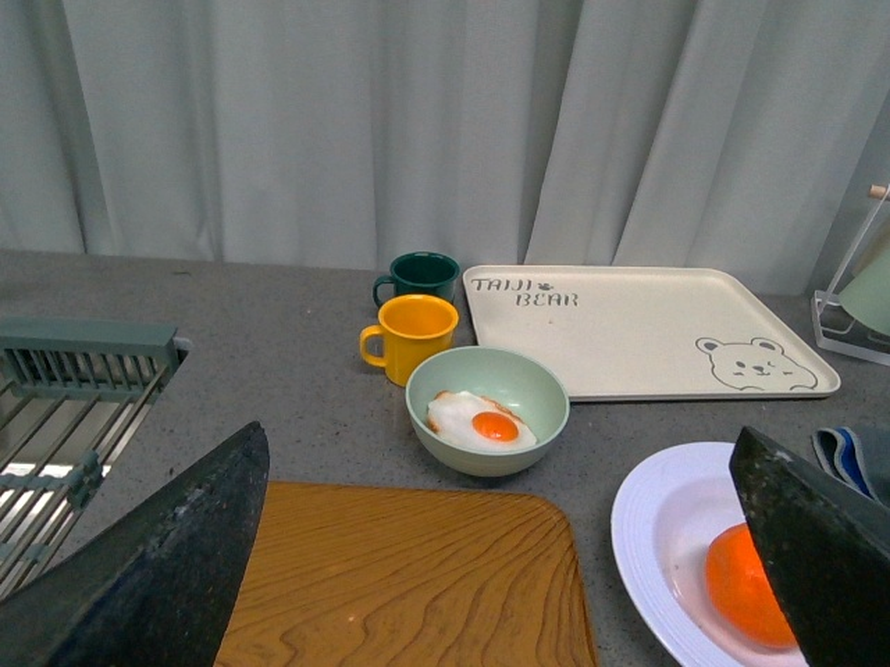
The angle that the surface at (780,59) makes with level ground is 87°.
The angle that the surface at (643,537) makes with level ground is 13°.
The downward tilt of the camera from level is 32°.
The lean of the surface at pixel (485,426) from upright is 84°.
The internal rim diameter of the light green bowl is 0.126 m.
